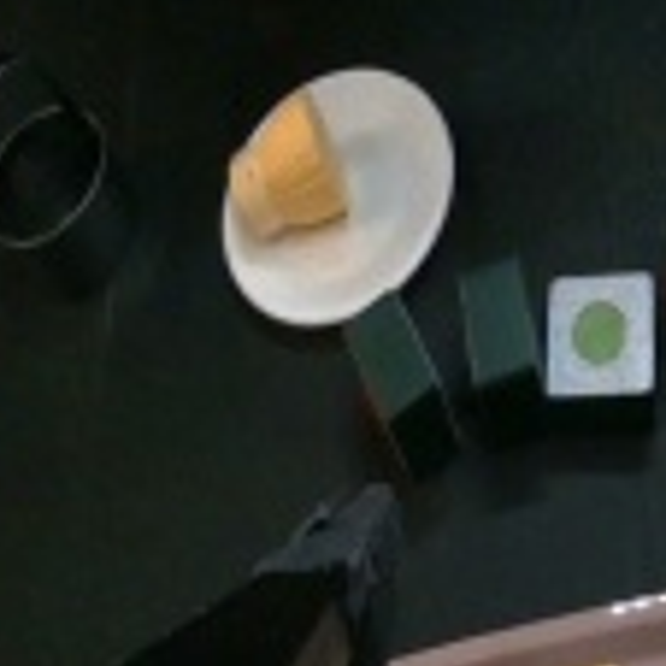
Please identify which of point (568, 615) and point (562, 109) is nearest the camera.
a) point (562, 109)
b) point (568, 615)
b
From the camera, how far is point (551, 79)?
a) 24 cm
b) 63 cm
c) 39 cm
c
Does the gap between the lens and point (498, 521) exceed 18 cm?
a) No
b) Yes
b
